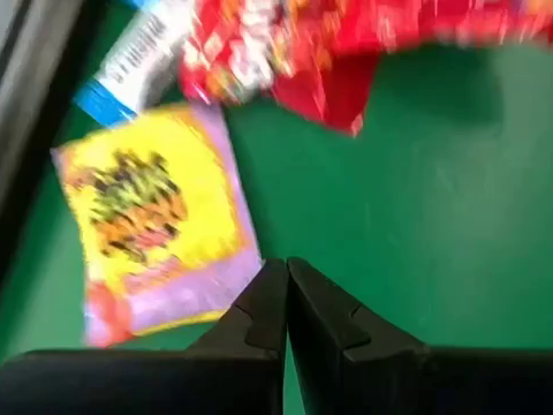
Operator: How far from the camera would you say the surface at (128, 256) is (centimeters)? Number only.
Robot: 13.4
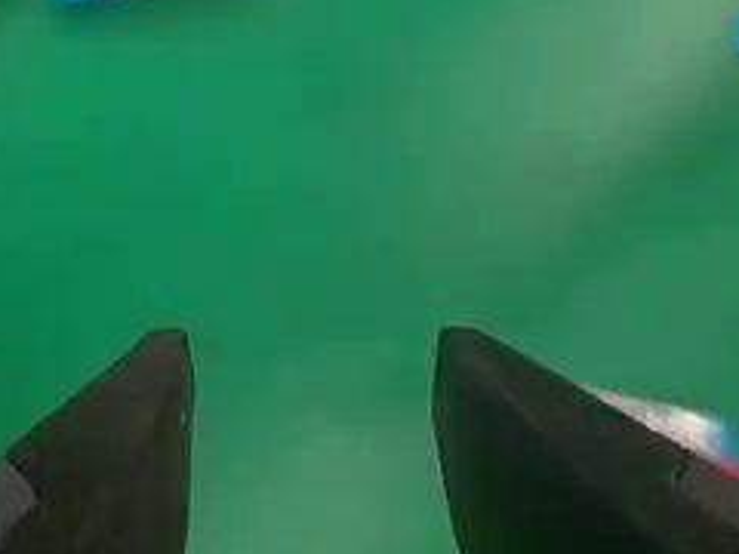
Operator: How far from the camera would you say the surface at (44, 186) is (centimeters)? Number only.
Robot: 35.4
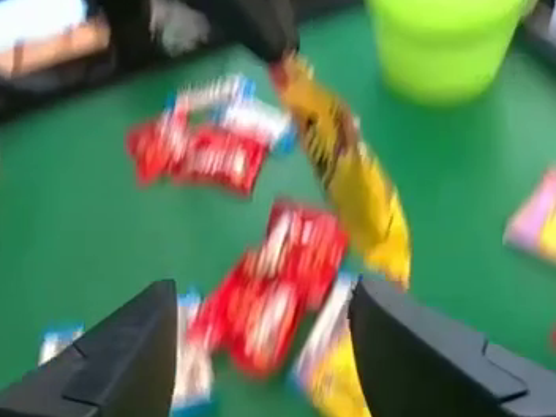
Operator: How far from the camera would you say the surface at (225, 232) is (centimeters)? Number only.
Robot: 42.5
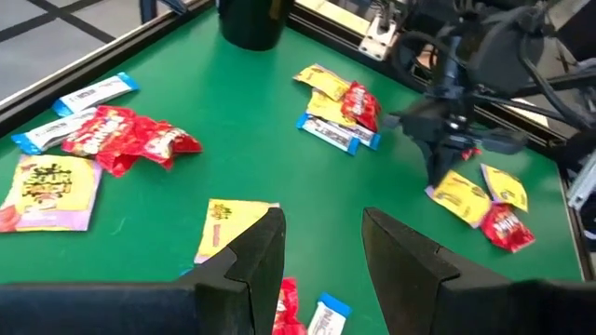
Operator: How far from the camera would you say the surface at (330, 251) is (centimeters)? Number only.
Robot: 34.2
